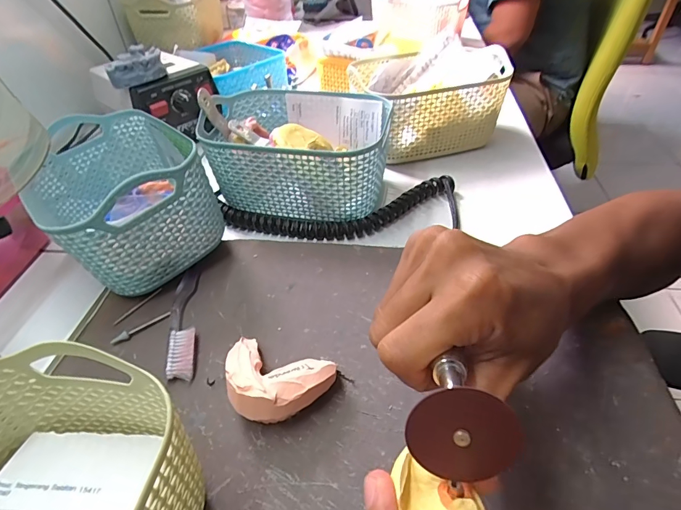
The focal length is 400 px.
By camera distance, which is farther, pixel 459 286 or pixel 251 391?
pixel 251 391

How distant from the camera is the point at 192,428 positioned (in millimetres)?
241

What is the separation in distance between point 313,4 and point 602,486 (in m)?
1.167

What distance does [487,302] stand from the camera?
15.5 centimetres

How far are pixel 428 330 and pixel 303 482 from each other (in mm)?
121

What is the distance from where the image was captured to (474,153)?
0.463m

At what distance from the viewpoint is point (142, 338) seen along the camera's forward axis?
29.0 cm

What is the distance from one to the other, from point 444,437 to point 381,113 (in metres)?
0.327

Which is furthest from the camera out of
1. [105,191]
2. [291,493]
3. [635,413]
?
[105,191]

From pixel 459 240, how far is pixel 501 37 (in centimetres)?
110.5

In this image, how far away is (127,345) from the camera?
288mm

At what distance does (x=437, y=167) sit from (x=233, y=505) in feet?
1.194

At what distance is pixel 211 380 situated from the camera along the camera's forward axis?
26.2cm

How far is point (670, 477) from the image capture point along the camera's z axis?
21.0 cm

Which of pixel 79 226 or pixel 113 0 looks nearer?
pixel 79 226

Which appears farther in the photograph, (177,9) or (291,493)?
(177,9)

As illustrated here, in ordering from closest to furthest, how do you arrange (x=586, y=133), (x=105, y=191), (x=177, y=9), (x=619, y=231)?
(x=619, y=231) → (x=105, y=191) → (x=177, y=9) → (x=586, y=133)

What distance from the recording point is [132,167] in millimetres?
404

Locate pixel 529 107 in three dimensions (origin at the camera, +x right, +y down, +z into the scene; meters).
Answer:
(0.520, -0.406, 1.107)

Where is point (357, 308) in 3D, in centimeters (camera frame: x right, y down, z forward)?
(1.3, 4.0, 30.2)

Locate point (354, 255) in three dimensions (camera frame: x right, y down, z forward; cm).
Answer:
(1.2, 0.0, 34.5)

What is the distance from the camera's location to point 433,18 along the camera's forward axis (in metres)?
0.729

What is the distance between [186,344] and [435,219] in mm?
247
